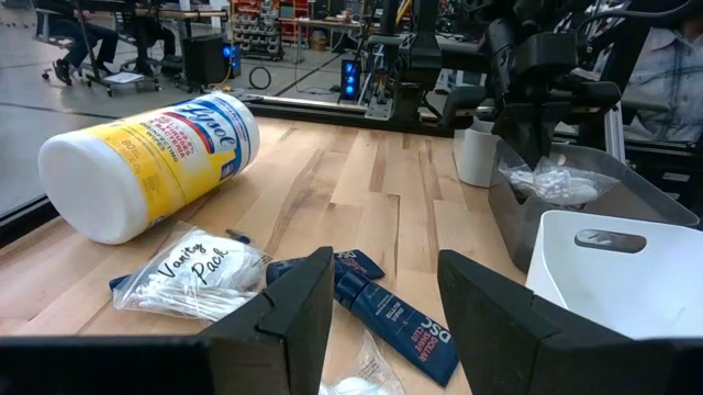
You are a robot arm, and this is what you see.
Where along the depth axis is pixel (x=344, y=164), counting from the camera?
Maybe 53.5 centimetres.
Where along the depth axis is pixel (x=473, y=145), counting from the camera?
Maybe 49.0 centimetres.
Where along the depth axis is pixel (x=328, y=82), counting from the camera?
Maybe 340.5 centimetres.
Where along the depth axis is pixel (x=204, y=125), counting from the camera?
Maybe 38.8 centimetres.
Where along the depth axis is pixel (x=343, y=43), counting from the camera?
Maybe 393.0 centimetres.
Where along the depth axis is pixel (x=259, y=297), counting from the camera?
Maybe 7.3 centimetres.
